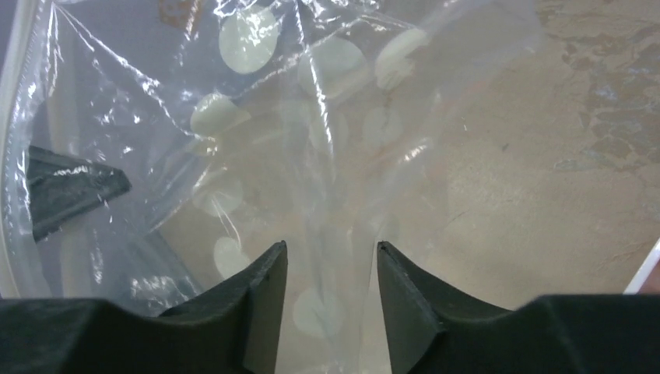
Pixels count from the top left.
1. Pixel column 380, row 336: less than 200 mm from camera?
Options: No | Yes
No
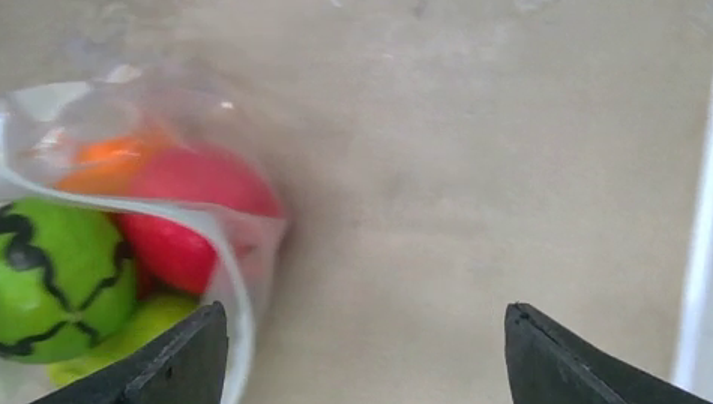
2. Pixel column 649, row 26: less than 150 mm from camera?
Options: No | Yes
No
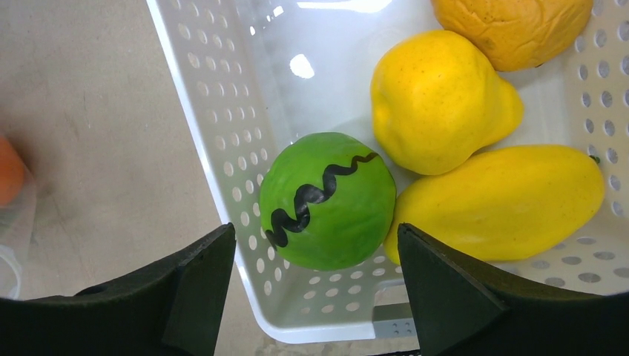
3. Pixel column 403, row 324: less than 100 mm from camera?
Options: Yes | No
No
